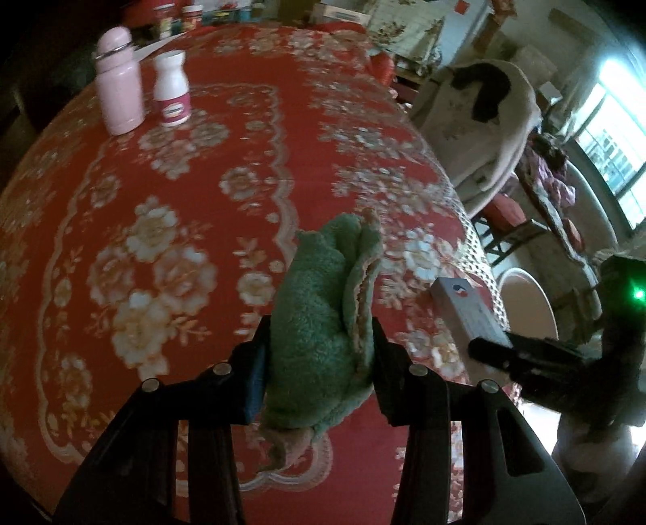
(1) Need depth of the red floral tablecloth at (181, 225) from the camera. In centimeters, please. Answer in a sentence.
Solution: The z-distance from the camera to the red floral tablecloth at (181, 225) is 20.3 cm.
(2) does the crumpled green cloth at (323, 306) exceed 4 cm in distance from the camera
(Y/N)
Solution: Y.
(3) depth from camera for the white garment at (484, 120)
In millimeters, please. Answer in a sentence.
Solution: From the viewpoint of this photo, the white garment at (484, 120) is 537 mm away.
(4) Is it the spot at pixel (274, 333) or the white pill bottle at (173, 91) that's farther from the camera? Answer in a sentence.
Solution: Between the spot at pixel (274, 333) and the white pill bottle at (173, 91), the one lying at greater depth is the white pill bottle at (173, 91).
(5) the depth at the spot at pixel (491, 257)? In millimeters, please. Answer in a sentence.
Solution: The camera sees the spot at pixel (491, 257) at a depth of 1476 mm.
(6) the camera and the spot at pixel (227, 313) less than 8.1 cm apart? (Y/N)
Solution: N.
